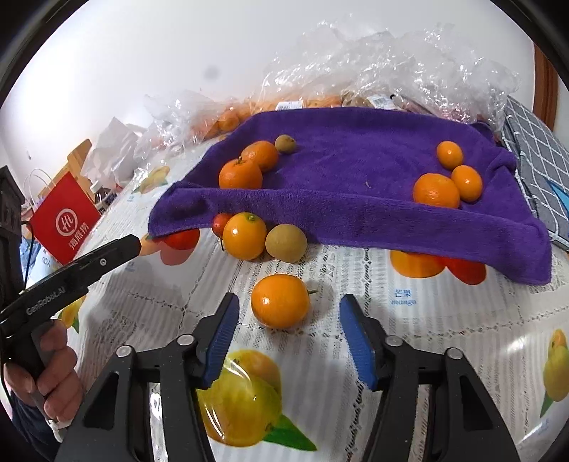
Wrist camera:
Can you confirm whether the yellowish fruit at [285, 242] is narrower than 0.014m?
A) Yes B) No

B) No

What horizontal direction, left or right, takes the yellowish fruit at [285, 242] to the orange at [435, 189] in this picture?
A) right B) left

A) right

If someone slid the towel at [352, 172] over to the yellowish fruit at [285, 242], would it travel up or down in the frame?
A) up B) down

B) down

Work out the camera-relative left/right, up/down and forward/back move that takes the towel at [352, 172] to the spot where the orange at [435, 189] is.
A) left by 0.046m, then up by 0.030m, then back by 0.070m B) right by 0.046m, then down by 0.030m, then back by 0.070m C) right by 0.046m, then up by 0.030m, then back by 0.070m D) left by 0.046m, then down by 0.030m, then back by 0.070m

B) right by 0.046m, then down by 0.030m, then back by 0.070m

